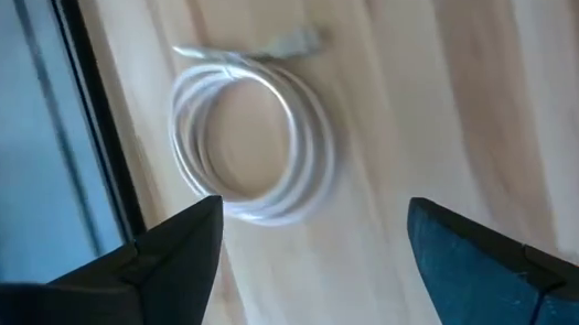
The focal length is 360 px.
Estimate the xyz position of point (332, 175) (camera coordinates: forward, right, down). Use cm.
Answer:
(28.8, 3.4, 1.1)

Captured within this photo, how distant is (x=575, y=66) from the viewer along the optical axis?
0.215m

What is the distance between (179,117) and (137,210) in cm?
13.0

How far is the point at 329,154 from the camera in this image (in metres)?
0.284

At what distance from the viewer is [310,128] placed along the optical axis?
0.274 metres

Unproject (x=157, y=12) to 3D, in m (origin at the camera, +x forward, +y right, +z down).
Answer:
(0.326, -0.122, -0.139)

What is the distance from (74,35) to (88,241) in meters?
0.232

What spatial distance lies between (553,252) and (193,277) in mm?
255

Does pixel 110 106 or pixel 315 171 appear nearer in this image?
pixel 315 171

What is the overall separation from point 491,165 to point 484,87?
5.3 cm

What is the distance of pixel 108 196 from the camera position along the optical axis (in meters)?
0.377

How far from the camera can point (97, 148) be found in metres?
0.375

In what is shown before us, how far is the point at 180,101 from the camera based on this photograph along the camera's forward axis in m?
0.314

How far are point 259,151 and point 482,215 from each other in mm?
179

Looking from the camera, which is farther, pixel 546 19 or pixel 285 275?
pixel 285 275

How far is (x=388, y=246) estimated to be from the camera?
28.3 cm

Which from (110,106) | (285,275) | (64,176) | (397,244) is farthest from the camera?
(64,176)

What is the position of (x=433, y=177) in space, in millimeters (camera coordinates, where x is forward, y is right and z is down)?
(260, 105, 11)

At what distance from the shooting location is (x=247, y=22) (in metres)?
0.293

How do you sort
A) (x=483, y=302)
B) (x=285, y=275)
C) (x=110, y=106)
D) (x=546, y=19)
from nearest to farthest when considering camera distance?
1. (x=483, y=302)
2. (x=546, y=19)
3. (x=285, y=275)
4. (x=110, y=106)

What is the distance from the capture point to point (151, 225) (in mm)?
381

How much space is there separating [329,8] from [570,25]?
153mm

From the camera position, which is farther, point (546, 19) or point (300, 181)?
point (300, 181)
